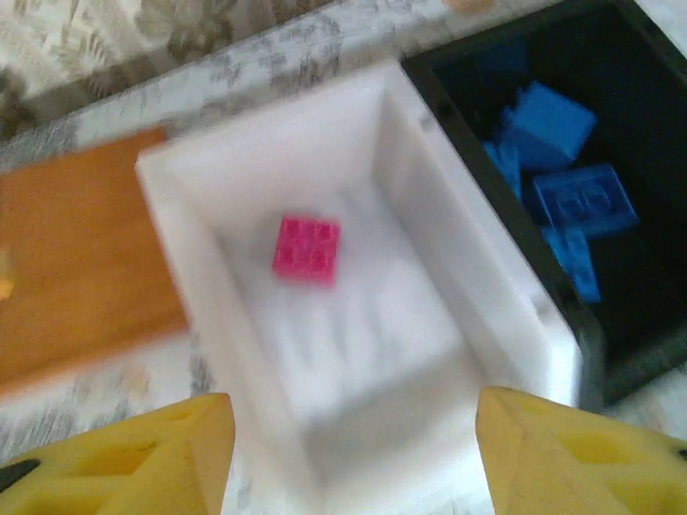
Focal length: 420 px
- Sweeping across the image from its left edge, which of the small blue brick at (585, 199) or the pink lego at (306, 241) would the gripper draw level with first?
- The pink lego.
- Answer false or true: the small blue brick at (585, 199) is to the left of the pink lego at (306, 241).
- False.
